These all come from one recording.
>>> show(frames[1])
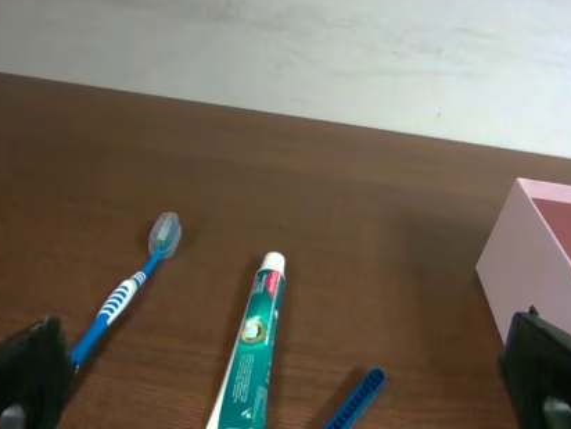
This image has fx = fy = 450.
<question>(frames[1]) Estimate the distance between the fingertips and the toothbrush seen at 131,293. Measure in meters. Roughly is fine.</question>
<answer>Distance is 0.24 m.</answer>
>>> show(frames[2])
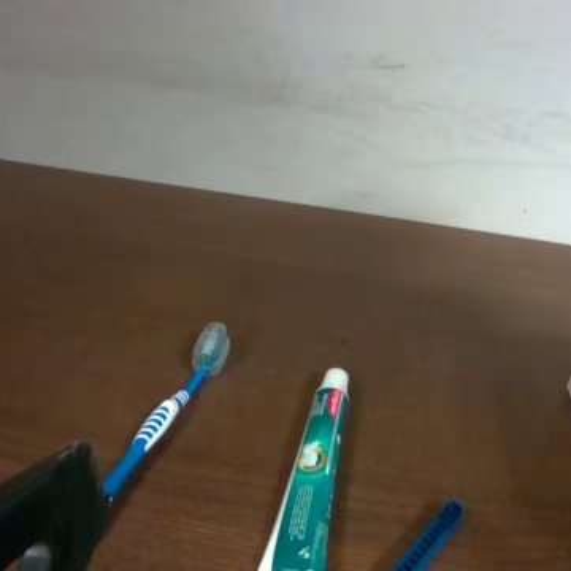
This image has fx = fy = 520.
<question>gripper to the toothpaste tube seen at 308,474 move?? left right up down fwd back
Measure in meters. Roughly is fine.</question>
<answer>0.02 m to the left, 0.14 m down and 0.13 m forward.</answer>
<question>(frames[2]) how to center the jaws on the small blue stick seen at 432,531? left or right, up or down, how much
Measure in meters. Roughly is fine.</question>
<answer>Shift 0.04 m to the right and 0.16 m down.</answer>
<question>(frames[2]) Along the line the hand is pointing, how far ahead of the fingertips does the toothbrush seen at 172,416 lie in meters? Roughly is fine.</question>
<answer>Around 0.17 m to go.</answer>
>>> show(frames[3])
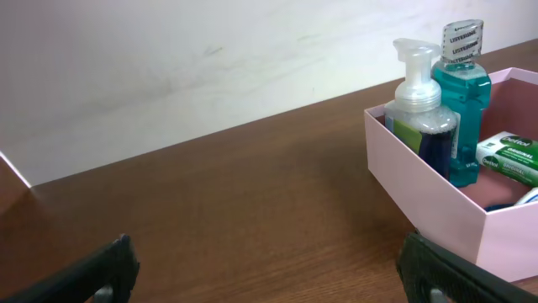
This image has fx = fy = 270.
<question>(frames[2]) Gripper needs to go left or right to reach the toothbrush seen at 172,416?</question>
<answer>My answer: left.</answer>
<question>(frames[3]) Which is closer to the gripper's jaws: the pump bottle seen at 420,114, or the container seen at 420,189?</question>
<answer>closer: the container</answer>
